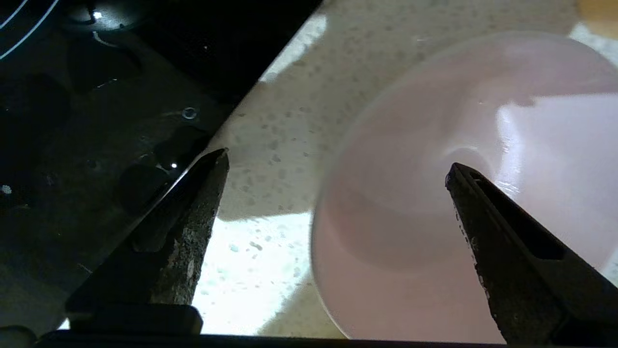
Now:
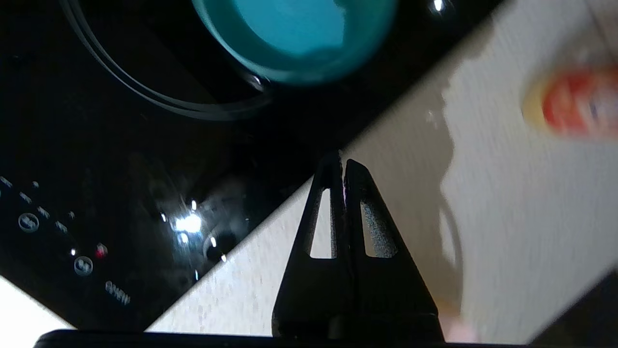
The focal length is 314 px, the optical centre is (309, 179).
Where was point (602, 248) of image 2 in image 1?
out of view
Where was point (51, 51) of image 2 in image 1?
out of view
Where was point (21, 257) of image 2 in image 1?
out of view
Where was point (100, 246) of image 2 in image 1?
out of view
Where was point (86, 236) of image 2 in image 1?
out of view
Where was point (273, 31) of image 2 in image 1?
out of view
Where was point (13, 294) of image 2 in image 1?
out of view
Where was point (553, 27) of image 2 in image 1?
out of view
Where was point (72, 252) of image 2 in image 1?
out of view
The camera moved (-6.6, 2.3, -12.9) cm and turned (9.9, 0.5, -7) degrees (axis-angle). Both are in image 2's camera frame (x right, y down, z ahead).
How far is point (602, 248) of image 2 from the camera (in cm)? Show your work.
Match in image 1: out of view, so can't triangulate
Depth by eye ≈ 30.4 cm
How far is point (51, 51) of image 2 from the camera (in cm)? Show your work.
Match in image 1: out of view, so can't triangulate
Depth by eye ≈ 20.5 cm
